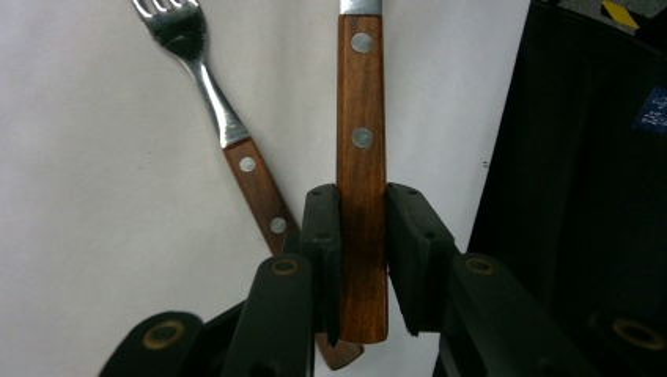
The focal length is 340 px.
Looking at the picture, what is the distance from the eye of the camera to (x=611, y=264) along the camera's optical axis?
0.195 m

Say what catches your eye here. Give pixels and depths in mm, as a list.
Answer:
- handle (362, 118): 87 mm
- wooden-handled fork (213, 101): 141 mm

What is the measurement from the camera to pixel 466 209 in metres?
0.154

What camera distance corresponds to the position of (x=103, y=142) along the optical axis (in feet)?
0.448

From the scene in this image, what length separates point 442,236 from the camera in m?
0.070

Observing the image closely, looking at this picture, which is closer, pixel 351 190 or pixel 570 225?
pixel 351 190

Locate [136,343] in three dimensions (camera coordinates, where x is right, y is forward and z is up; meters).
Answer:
(-0.030, 0.051, -0.023)

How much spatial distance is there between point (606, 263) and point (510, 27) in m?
0.145

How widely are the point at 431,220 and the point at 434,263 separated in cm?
1.1

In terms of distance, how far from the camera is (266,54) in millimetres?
149

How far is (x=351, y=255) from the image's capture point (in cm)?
8.8

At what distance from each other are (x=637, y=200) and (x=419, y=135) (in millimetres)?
149

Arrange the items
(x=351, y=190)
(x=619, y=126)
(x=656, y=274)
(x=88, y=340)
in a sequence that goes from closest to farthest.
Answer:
(x=351, y=190) → (x=88, y=340) → (x=656, y=274) → (x=619, y=126)

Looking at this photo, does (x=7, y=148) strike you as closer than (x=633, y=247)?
Yes

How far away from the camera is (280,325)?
5.2cm

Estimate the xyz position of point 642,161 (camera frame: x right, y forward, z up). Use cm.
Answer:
(18.5, 20.3, 1.7)

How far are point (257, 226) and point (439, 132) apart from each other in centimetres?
9.1

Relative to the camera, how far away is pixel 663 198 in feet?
0.631
